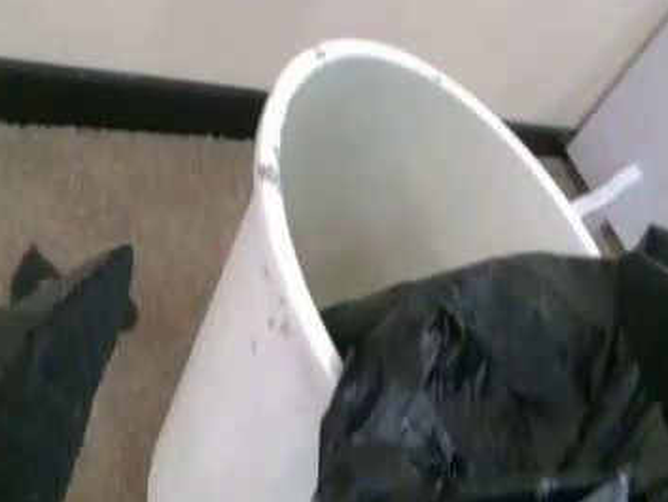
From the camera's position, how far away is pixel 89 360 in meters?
0.106

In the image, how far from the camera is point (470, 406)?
10.51 inches

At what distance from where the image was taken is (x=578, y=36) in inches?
37.52

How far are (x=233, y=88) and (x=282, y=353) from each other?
45.2cm

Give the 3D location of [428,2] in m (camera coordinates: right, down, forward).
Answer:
(0.114, -0.223, 0.743)

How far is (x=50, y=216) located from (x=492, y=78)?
64.4 centimetres

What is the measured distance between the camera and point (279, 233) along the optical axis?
0.270m

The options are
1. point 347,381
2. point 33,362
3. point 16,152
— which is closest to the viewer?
point 33,362

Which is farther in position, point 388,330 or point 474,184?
point 474,184

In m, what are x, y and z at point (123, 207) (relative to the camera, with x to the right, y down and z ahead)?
(-0.202, -0.031, 0.586)

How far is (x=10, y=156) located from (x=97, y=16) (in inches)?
4.83

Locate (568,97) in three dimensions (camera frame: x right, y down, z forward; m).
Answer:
(0.406, -0.197, 1.066)

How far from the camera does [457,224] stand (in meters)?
0.470

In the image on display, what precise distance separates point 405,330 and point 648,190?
0.967m

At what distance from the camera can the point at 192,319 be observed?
56.7cm

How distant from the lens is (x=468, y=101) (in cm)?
43.3

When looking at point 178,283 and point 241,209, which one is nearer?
point 178,283

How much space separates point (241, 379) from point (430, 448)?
11.3 centimetres

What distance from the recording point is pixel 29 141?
56.2 centimetres

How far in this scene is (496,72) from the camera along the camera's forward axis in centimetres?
91.3

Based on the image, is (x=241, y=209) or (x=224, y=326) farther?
(x=241, y=209)

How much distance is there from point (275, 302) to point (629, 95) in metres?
1.004

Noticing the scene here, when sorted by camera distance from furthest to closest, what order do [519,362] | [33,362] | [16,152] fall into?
[16,152]
[519,362]
[33,362]
